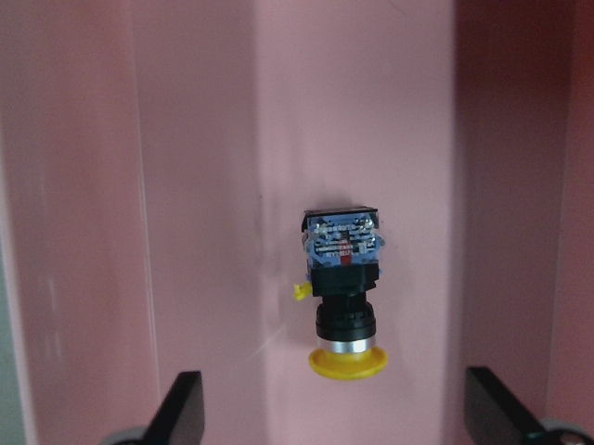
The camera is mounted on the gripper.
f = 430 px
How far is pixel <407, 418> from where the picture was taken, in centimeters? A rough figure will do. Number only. 24
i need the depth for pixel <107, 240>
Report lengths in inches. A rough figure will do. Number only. 7
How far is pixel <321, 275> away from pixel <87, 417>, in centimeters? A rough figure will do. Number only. 11
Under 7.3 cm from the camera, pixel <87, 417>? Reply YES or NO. NO
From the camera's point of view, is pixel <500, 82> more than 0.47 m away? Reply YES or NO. NO
